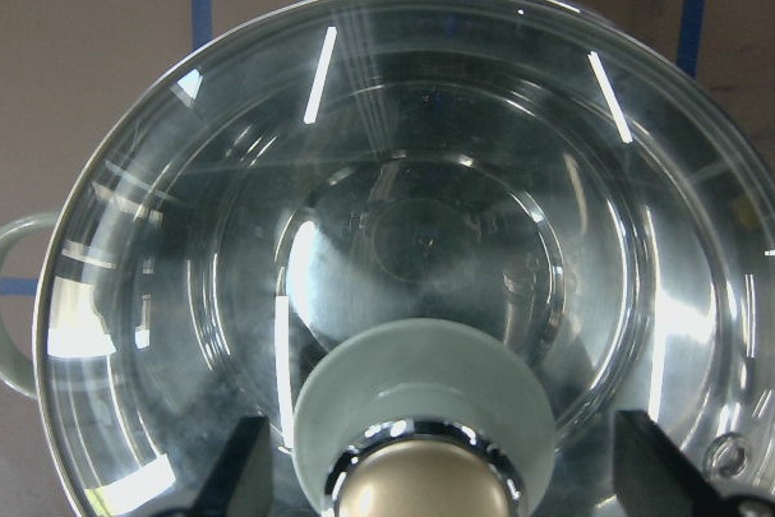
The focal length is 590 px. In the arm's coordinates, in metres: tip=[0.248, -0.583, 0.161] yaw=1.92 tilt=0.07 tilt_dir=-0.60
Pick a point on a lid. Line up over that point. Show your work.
Lid: at (579, 255)
Where the gripper would land: (438, 428)
Error right in the picture: about 0.057 m
Error up in the picture: about 0.030 m
Picture right, in the arm's axes = (cos(yaw), sin(yaw)) = (cos(1.92), sin(1.92)) = (-0.342, 0.940)
Picture up, in the arm's axes = (-sin(yaw), cos(yaw)) = (-0.940, -0.342)
Move = error right * picture right + error up * picture up = 0.057 * (-0.342, 0.940) + 0.030 * (-0.940, -0.342) = (-0.048, 0.043) m
Goal = tip + move = (0.248, -0.583) + (-0.048, 0.043) = (0.200, -0.540) m
Length of the move = sqrt((-0.048)^2 + 0.043^2) = 0.064 m
Lined up already (within 0.02 m)? 0.064 >= 0.02, so no
